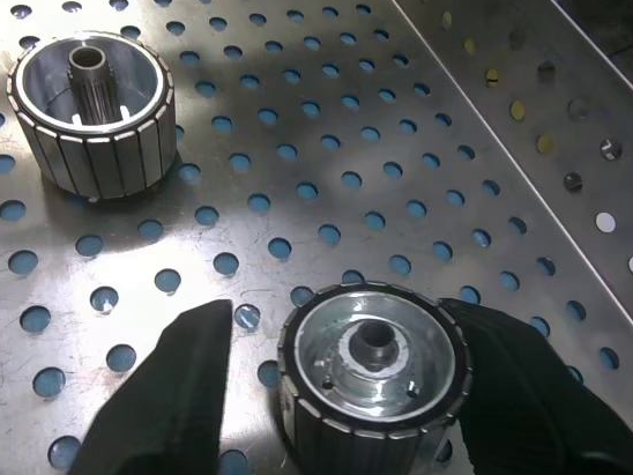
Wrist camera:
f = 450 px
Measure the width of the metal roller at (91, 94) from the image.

approximately 0.04 m

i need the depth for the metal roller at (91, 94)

approximately 0.10 m

